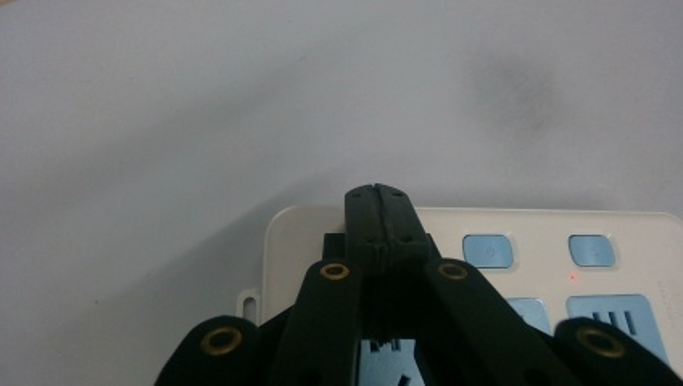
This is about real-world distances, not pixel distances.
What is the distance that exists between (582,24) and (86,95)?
0.879 ft

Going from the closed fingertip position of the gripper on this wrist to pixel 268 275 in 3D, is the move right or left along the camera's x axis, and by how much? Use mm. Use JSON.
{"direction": "left", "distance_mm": 32}

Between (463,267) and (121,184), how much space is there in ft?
0.407

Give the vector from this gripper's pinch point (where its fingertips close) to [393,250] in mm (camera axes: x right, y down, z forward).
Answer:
(1, 6, -35)

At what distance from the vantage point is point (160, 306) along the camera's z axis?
0.120 m

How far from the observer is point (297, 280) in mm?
104

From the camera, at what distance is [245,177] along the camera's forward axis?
14.0 centimetres

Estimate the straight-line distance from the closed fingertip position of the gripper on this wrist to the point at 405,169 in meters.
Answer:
0.049

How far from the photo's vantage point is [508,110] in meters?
0.178

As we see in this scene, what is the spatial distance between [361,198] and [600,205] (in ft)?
0.463

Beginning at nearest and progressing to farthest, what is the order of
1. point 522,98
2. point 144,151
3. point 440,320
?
1. point 440,320
2. point 144,151
3. point 522,98

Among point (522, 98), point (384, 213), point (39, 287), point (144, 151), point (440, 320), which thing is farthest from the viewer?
point (522, 98)

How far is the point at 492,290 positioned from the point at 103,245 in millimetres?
126

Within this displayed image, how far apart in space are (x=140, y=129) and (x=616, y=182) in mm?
224

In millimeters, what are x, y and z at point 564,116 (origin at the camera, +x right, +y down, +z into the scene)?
(119, -40, 184)

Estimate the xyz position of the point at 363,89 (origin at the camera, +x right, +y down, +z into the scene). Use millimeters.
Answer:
(11, -49, 165)

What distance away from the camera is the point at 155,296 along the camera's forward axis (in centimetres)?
12.1

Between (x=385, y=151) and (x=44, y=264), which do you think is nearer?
(x=44, y=264)

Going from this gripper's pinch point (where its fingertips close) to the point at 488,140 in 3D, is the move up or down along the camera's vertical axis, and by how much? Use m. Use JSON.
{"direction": "up", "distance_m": 0.032}

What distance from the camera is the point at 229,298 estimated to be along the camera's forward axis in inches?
4.91

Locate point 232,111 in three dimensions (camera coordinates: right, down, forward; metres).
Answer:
(-0.046, -0.035, 0.149)

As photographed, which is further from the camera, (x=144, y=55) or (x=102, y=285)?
(x=144, y=55)

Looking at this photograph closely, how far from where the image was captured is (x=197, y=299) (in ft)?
0.402

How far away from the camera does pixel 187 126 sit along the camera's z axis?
0.470 ft

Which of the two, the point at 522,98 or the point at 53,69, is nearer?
the point at 53,69

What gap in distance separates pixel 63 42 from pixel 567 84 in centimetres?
24.7

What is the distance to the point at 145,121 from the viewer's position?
141 millimetres
